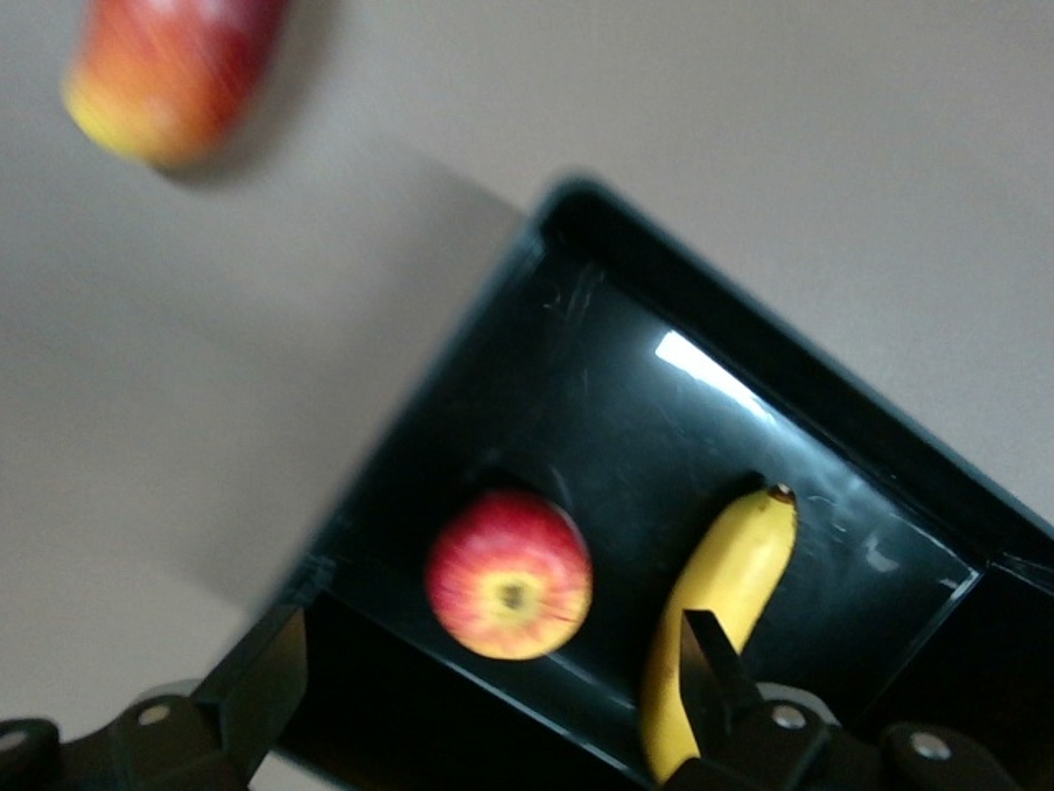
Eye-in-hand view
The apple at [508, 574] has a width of three inches.
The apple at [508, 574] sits ten inches from the camera.
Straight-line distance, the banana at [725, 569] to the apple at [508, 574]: four inches.
